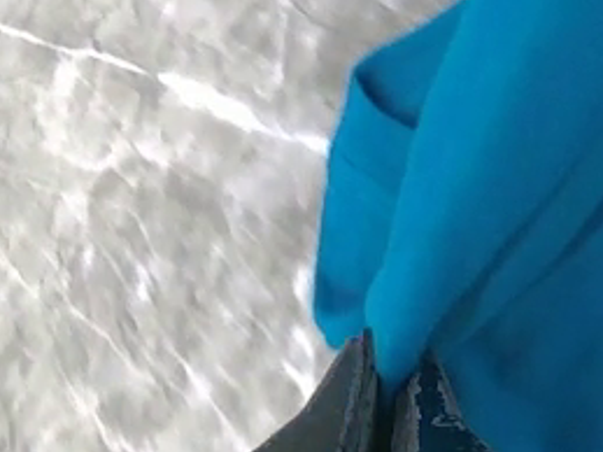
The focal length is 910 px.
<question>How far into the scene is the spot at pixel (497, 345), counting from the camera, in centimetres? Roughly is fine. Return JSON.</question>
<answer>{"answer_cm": 19}</answer>
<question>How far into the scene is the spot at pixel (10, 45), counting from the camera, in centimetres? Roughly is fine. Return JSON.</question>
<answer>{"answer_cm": 27}</answer>
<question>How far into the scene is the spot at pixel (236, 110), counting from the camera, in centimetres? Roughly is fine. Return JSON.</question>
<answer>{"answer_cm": 24}</answer>
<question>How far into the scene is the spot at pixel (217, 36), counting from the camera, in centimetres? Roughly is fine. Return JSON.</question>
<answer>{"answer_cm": 25}</answer>
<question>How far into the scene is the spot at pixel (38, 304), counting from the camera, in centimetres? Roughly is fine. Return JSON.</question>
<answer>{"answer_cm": 26}</answer>
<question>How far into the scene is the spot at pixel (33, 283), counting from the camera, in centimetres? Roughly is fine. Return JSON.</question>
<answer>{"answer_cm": 26}</answer>
